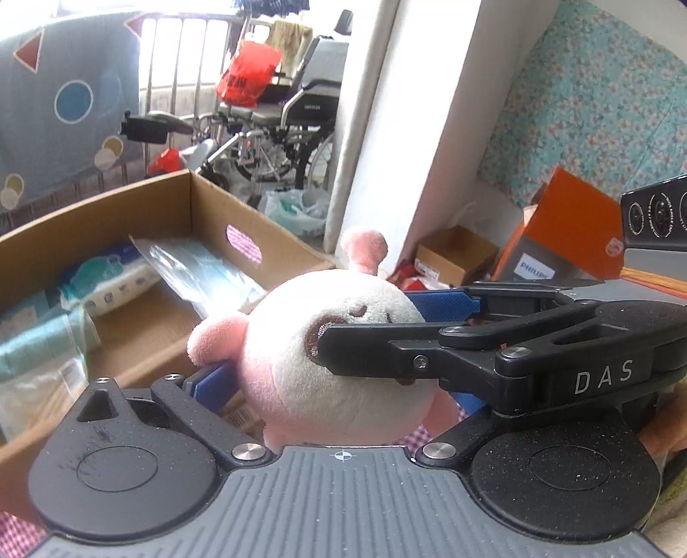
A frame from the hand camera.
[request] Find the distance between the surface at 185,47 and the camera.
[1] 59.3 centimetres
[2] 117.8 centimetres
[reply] [2]
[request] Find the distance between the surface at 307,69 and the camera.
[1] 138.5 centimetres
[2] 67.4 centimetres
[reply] [1]
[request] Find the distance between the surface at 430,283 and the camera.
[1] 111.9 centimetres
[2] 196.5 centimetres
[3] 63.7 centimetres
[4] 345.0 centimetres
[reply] [1]
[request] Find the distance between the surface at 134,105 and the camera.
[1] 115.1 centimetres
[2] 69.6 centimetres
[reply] [1]
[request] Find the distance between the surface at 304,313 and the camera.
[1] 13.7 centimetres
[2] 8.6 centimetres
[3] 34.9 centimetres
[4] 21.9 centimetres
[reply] [1]
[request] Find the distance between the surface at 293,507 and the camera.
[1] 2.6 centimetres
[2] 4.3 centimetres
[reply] [2]
